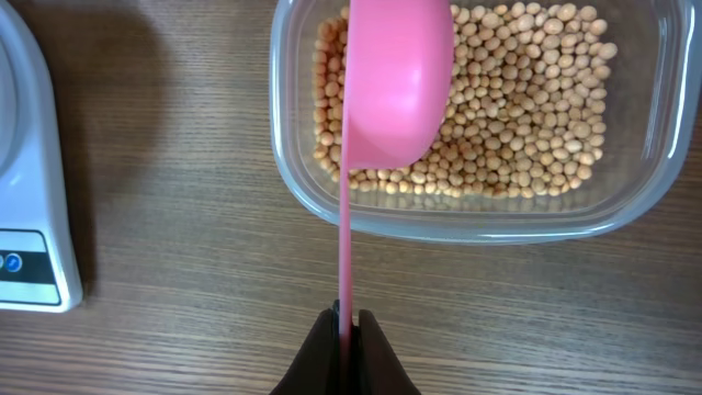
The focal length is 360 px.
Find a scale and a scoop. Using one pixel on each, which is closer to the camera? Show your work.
Scale: at (40, 280), depth ≈ 23.5 cm
Scoop: at (400, 29), depth ≈ 10.8 cm
Depths: 10.8 < 23.5
Closer to the camera: scoop
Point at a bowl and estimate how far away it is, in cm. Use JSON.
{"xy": [654, 81], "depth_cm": 13.9}
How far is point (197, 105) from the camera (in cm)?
22.4
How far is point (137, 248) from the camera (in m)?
0.244
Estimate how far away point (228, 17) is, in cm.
21.3
